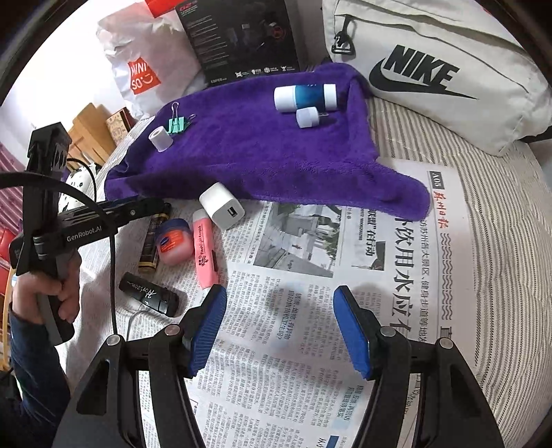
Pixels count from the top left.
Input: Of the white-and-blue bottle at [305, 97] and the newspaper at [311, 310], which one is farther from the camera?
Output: The white-and-blue bottle is the more distant one.
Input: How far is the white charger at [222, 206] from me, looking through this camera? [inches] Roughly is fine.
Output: It's roughly 6 inches from the lens.
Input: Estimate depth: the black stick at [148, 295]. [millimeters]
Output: Somewhere near 150 millimeters.
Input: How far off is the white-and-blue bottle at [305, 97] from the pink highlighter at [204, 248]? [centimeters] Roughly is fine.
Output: Roughly 20 centimeters in a straight line.
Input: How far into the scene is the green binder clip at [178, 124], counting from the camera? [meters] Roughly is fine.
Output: About 0.28 meters.
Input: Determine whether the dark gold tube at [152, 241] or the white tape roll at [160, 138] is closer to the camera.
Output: The dark gold tube is closer.
